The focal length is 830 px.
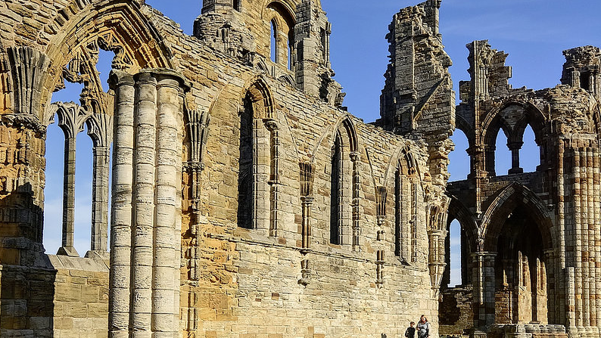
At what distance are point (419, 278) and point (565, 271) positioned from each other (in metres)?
11.6

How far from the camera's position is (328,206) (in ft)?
68.6

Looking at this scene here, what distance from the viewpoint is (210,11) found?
2330 centimetres

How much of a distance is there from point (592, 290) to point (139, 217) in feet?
90.4

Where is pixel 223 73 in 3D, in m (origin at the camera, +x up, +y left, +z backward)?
(2.02, 1.63, -17.60)

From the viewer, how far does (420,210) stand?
1035 inches

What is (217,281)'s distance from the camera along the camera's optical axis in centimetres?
1668

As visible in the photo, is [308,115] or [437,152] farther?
[437,152]

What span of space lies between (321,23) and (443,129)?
538cm

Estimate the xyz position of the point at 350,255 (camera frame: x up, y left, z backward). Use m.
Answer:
(-2.24, -1.27, -21.43)

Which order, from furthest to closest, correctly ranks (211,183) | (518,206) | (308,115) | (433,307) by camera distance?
(518,206)
(433,307)
(308,115)
(211,183)

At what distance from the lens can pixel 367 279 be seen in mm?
22364

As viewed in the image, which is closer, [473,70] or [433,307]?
[433,307]

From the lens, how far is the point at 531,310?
41352 mm

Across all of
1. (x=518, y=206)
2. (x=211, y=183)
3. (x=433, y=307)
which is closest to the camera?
(x=211, y=183)

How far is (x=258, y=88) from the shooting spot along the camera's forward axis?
1856cm

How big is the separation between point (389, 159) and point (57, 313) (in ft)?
43.7

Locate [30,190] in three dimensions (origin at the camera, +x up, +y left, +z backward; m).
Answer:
(-0.33, 4.19, -12.86)

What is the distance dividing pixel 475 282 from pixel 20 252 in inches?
1094

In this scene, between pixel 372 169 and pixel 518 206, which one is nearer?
pixel 372 169

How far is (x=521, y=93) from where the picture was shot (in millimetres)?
37778

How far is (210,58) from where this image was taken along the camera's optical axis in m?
17.4

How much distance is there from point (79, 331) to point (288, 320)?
6.06 meters
